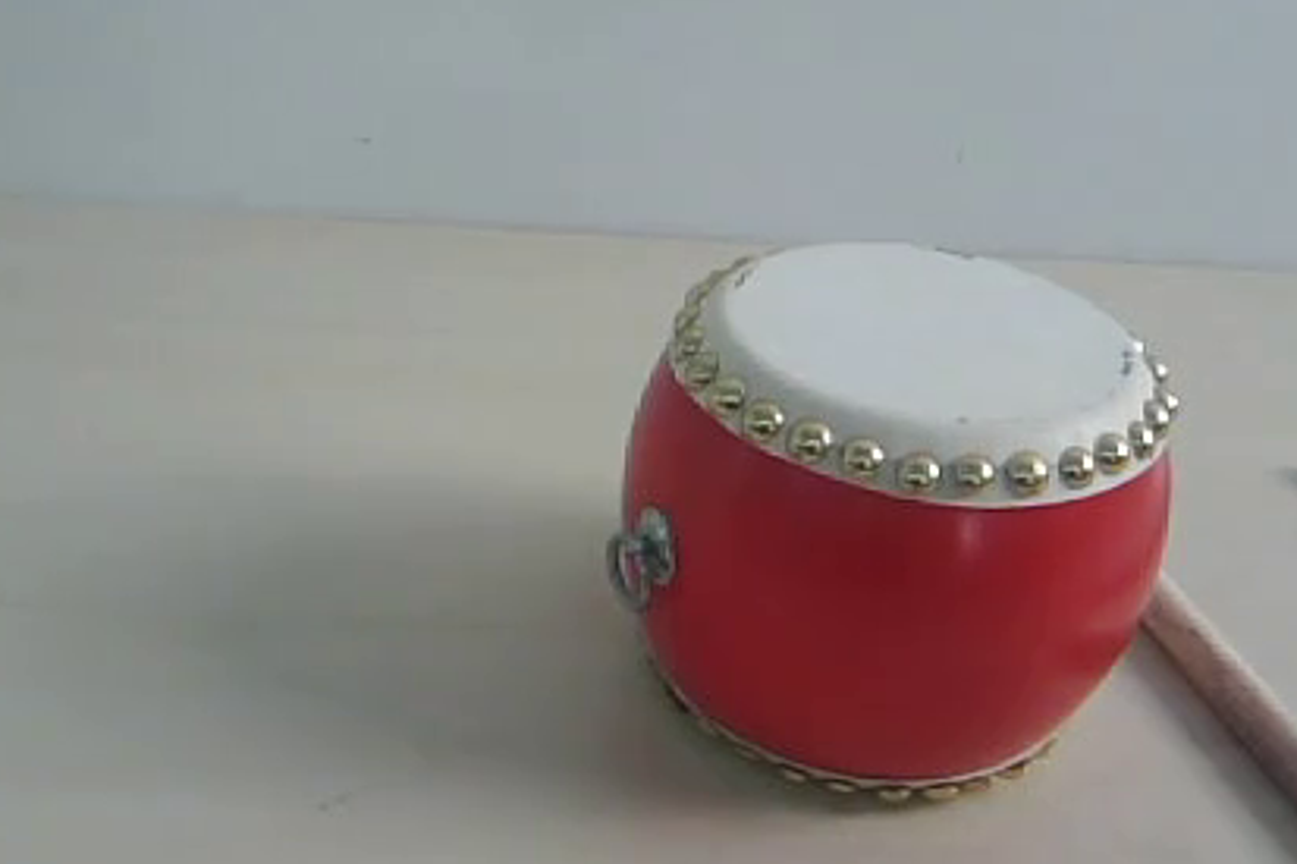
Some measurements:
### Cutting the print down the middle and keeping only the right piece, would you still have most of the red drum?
yes

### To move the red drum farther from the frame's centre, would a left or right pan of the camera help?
left

